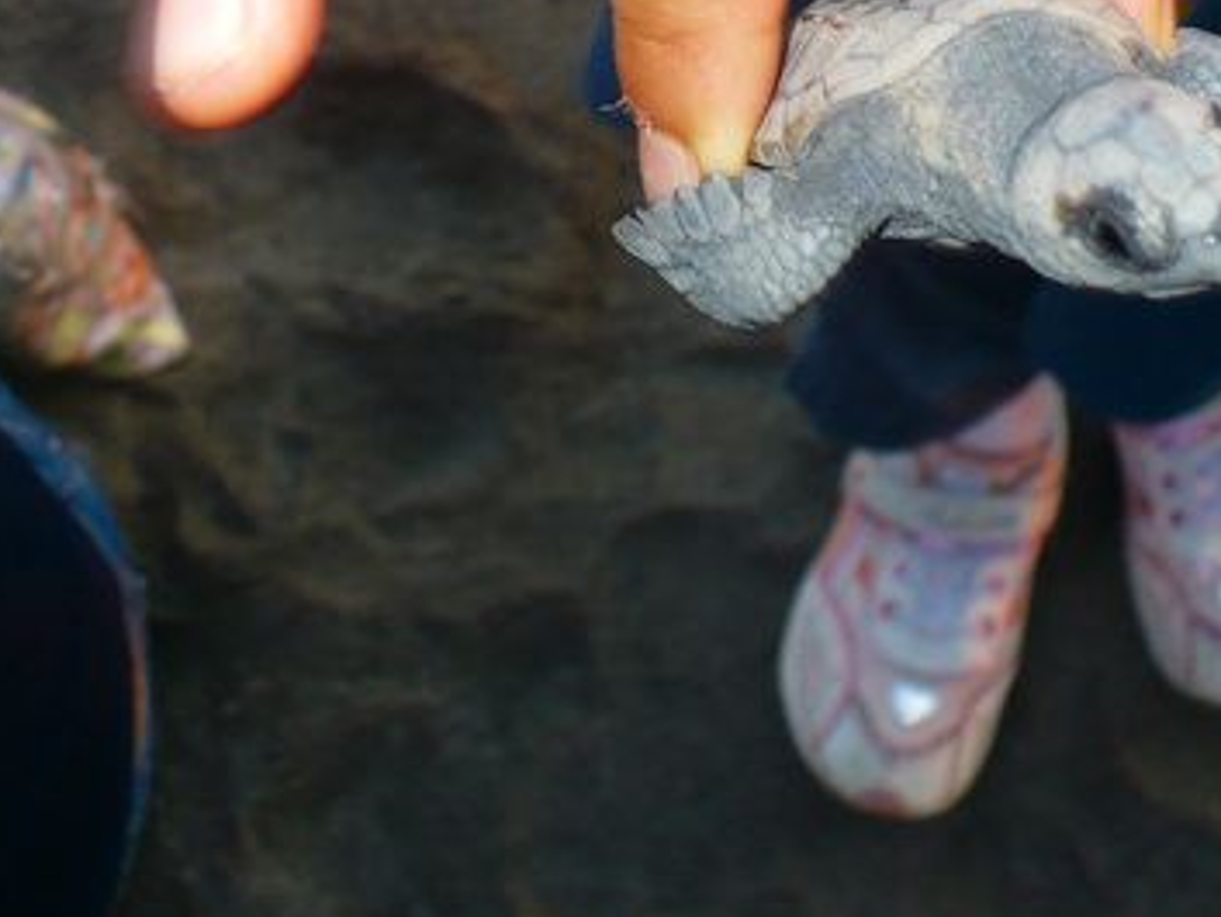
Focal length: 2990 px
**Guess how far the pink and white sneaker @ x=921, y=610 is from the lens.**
about 93.0 cm

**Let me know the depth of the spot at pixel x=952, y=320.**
about 78.3 cm

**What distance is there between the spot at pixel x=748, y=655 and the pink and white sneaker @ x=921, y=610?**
about 7.2 cm

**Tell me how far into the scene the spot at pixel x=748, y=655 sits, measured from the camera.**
about 96.9 cm

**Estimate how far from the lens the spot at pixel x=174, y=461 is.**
about 98.0 cm

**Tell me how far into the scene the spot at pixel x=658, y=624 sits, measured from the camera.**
about 97.0 cm

